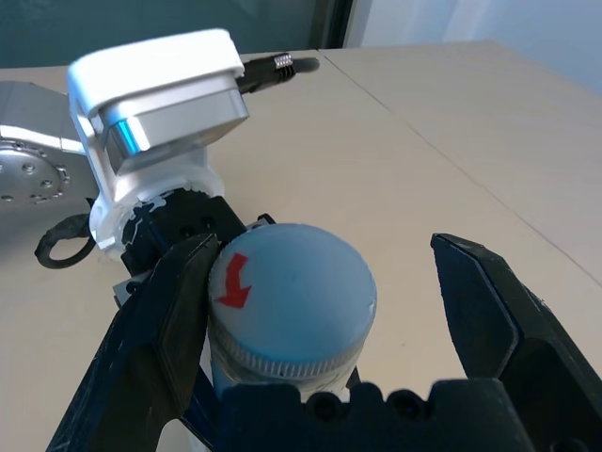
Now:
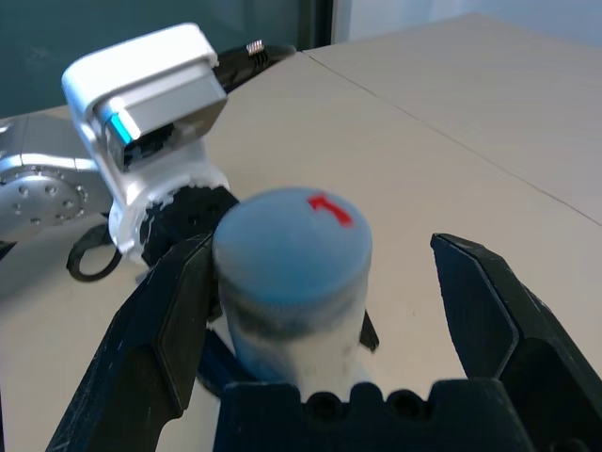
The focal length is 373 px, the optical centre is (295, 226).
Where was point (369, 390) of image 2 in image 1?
on the gripper
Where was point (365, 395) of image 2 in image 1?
on the gripper
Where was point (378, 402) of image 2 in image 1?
on the gripper
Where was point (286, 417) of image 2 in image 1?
on the gripper
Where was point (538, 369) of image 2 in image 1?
on the gripper
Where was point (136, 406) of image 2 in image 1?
on the gripper
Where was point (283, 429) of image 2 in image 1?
on the gripper
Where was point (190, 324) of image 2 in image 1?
on the gripper
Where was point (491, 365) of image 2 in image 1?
on the gripper
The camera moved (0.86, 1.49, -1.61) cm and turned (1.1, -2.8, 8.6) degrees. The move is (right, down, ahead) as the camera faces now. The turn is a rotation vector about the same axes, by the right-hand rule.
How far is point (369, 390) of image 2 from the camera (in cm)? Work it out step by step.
Match in image 1: it moves with the camera, so can't triangulate
Depth ≈ 6.1 cm
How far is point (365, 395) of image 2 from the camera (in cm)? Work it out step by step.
Match in image 1: it moves with the camera, so can't triangulate
Depth ≈ 6.0 cm
